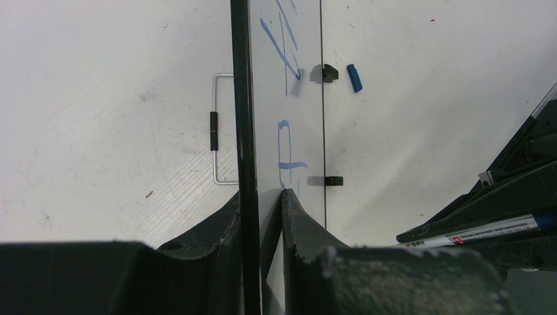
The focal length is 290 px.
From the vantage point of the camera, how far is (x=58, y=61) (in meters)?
0.36

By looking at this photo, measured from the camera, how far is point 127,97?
0.37 meters

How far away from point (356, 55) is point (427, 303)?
44.5 centimetres

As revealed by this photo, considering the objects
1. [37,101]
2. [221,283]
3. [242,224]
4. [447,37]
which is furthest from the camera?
[447,37]

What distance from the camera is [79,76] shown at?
1.204 feet

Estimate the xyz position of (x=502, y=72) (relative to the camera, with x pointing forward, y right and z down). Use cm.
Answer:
(46.0, 36.9, -14.5)

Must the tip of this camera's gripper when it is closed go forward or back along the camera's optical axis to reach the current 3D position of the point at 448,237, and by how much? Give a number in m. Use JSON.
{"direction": "forward", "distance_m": 0.055}

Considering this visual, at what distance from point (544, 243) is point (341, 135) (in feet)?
0.89

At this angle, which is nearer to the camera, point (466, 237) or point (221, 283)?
point (221, 283)

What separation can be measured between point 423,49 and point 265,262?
1.512 ft

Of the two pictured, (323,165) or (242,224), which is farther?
(323,165)

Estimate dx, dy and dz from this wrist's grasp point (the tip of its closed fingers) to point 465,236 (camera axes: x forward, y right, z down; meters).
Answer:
(0.048, 0.137, 0.036)

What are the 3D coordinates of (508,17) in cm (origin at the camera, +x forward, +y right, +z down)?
(46.7, 38.5, -23.9)

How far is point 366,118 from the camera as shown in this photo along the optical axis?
422 mm

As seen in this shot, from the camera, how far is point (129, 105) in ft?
1.23

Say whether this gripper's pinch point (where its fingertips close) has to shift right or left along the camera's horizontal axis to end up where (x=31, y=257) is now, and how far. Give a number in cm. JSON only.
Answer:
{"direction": "left", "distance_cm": 2.3}

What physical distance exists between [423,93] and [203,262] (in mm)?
473

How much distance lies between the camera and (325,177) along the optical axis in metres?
0.40

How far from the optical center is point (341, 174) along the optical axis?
41.2 cm

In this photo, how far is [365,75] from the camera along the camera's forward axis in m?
0.43

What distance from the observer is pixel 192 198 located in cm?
38.0

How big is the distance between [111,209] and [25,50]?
231 millimetres

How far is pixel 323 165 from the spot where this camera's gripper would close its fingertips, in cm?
26.3

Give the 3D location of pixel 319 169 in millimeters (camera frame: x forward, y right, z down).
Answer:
(368, 55, 11)

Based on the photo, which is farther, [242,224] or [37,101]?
[37,101]

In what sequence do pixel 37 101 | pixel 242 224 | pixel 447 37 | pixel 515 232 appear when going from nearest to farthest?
pixel 242 224, pixel 515 232, pixel 37 101, pixel 447 37

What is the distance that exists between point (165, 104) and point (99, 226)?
17.9cm
